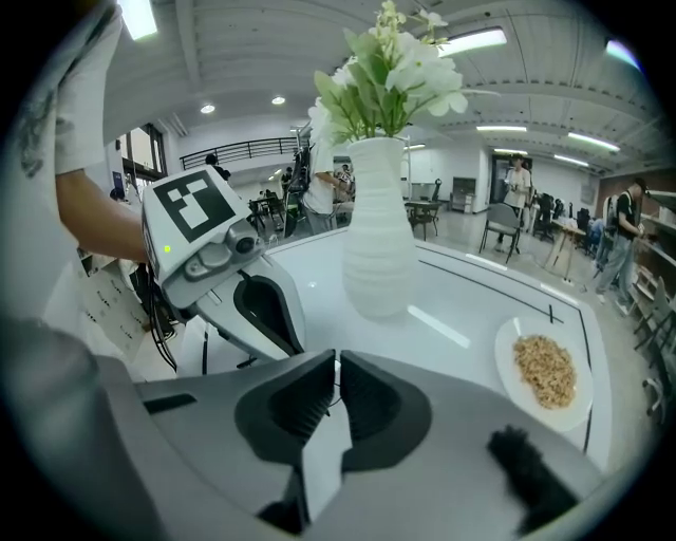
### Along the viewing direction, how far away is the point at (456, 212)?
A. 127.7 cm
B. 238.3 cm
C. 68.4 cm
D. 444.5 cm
D

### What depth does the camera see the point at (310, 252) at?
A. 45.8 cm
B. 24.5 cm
A

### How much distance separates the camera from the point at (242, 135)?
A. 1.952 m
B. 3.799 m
B

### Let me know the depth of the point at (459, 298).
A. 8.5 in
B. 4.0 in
A

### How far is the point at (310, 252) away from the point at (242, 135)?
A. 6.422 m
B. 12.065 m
A

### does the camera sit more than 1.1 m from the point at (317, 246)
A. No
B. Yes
A

